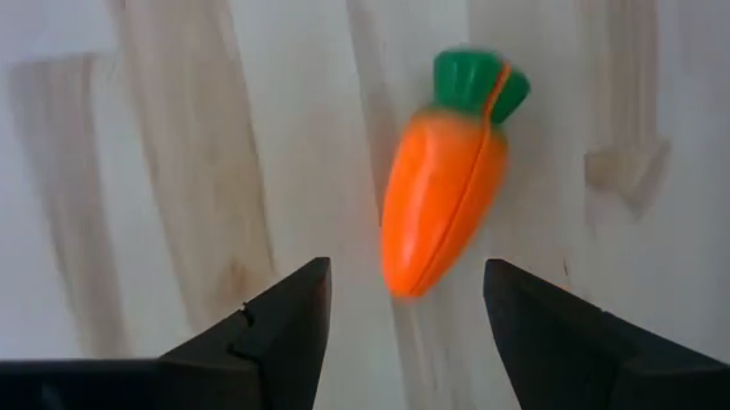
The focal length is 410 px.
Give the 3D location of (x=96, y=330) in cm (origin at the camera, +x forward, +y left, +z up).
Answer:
(18.4, 12.0, -5.6)

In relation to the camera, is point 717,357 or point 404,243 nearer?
point 404,243

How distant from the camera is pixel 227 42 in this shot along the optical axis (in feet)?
0.570

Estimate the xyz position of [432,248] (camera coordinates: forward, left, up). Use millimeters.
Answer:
(131, -22, -14)

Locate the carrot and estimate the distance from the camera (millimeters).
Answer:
(446, 181), 130 millimeters

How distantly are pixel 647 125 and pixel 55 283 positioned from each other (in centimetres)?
28.2

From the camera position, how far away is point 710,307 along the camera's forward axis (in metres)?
0.214

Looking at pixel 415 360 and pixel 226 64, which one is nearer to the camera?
pixel 226 64

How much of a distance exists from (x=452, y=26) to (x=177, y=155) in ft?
0.436

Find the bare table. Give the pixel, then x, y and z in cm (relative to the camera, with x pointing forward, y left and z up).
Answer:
(152, 162), at (17.7, 9.1, 1.8)

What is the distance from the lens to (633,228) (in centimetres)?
20.4

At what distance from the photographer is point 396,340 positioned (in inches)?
7.82

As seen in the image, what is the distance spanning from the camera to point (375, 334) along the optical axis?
0.197 metres

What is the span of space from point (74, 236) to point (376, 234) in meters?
0.131

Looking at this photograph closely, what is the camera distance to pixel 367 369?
0.199 metres

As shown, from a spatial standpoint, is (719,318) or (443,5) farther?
(719,318)

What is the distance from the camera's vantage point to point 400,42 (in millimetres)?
180

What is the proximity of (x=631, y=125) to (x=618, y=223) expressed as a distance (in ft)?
0.158

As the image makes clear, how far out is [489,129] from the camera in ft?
0.437
